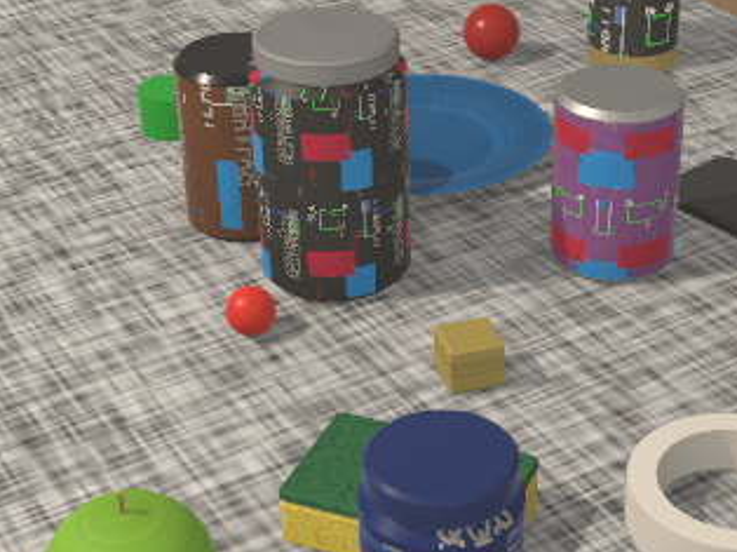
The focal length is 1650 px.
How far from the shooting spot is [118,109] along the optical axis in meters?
1.178

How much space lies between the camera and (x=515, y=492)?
625 millimetres

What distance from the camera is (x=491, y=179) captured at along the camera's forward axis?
1.041 meters

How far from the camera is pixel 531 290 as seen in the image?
3.121 feet

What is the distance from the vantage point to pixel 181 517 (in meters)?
0.692

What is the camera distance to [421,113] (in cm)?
114.9

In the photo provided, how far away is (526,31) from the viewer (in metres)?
1.280

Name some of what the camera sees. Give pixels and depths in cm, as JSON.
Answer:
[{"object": "ball", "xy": [491, 31], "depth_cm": 120.5}]

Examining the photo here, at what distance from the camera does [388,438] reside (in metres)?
0.639
